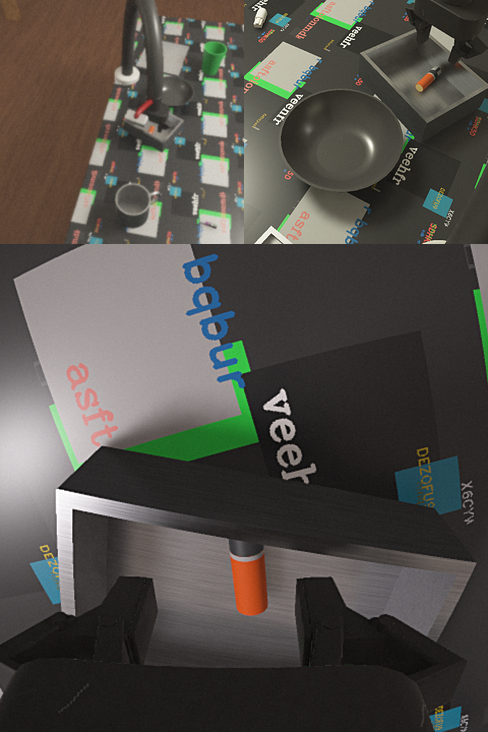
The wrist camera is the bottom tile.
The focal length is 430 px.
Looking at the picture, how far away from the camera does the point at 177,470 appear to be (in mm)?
165

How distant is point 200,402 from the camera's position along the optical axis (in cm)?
16.6

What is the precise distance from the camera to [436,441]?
169 millimetres

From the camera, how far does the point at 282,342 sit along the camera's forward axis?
0.16 m

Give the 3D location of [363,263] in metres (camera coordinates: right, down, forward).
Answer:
(0.044, -0.083, 0.142)

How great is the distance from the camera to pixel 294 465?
175 mm

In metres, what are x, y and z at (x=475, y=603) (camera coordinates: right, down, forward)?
(0.122, 0.061, 0.202)

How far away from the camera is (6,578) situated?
20.5 cm

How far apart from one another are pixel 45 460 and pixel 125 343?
6.4cm

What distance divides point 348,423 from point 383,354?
31 mm

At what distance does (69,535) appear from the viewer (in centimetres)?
13.9

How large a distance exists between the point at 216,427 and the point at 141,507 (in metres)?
0.05

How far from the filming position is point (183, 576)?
0.639 feet

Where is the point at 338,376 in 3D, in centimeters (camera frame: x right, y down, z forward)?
(3.6, -4.3, 16.0)

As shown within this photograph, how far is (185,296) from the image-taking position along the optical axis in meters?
0.15
